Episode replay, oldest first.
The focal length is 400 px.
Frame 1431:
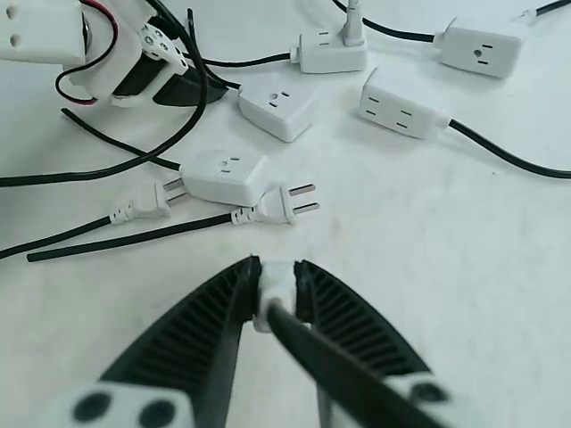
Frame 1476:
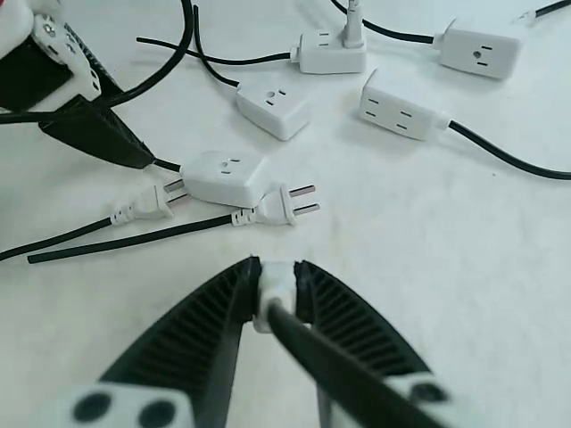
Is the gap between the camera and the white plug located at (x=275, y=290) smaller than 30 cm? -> yes
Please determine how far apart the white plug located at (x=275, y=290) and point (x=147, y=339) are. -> 4.0 cm
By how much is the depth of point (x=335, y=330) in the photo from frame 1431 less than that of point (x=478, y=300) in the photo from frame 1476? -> 10.0 cm
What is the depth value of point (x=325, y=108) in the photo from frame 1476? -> 27.1 cm
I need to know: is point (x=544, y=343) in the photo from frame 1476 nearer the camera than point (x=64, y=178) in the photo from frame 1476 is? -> yes
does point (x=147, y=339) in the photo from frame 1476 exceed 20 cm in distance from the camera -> no
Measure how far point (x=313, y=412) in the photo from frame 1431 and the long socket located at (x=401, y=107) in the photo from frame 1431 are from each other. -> 17.2 cm
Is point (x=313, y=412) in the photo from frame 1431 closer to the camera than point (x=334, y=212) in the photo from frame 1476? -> yes
